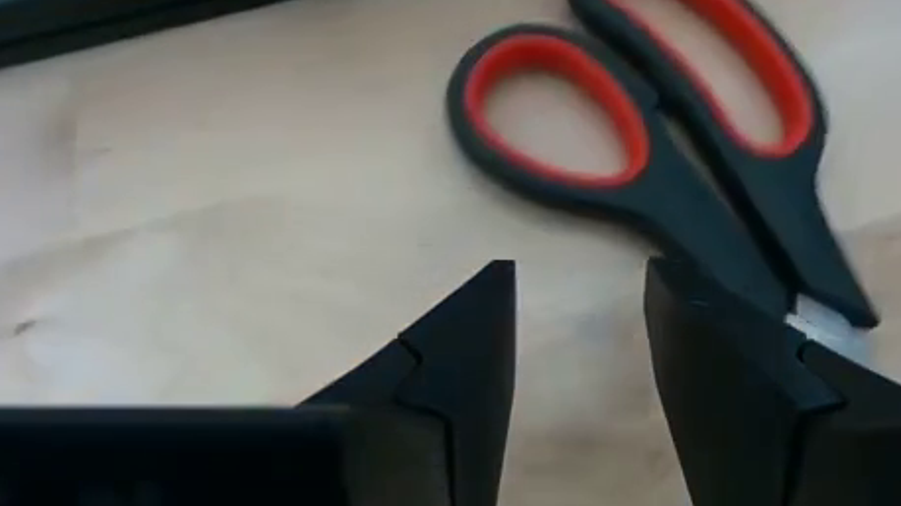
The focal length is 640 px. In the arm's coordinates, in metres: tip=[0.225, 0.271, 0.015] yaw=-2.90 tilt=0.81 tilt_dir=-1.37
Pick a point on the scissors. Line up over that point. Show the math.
Scissors: pixel (720, 237)
Where the gripper would land: (574, 318)
Error right in the picture ≈ 0.029 m
Error up in the picture ≈ 0.014 m
Picture right, in the arm's axes = (cos(yaw), sin(yaw)) = (cos(-2.90), sin(-2.90)) = (-0.971, -0.239)
Picture up, in the arm's axes = (-sin(yaw), cos(yaw)) = (0.239, -0.971)
Move = error right · picture right + error up · picture up = 0.029 · (-0.971, -0.239) + 0.014 · (0.239, -0.971) = (-0.025, -0.021) m
New position = tip + move = (0.225, 0.271) + (-0.025, -0.021) = (0.200, 0.250) m
Length of the move = √((-0.025)² + (-0.021)²) = 0.033 m
Lined up already (within 0.02 m)? 0.033 ≥ 0.02, so no
